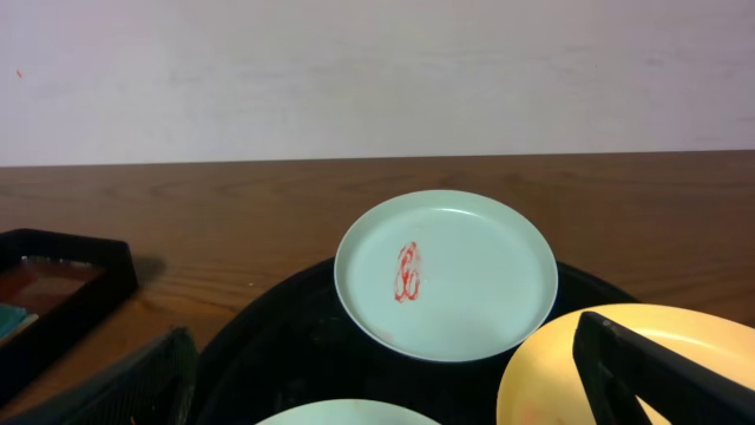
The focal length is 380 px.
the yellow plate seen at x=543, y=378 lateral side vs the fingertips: right
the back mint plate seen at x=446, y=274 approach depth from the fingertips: 8.5 inches
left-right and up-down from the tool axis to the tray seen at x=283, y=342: left 2.9 inches, then down 6.1 inches
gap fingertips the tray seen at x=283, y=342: 9.4 inches
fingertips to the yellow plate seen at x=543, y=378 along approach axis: 4.4 inches
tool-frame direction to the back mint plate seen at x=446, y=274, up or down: down
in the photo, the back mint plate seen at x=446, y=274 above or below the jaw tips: above
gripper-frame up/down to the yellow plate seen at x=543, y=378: down 5.3 inches
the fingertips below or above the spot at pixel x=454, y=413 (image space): above
